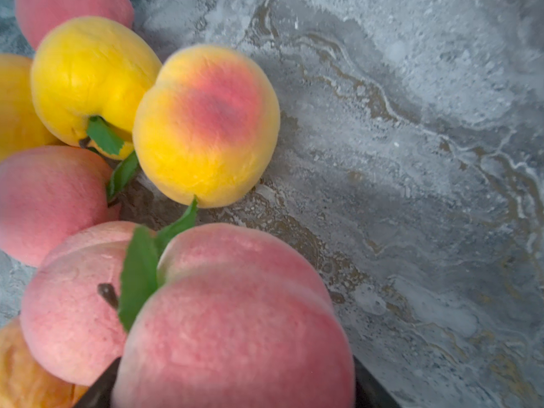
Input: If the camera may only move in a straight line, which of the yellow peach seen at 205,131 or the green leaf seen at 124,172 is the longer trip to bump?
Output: the green leaf
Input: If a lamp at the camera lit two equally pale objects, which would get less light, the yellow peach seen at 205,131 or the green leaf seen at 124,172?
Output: the green leaf
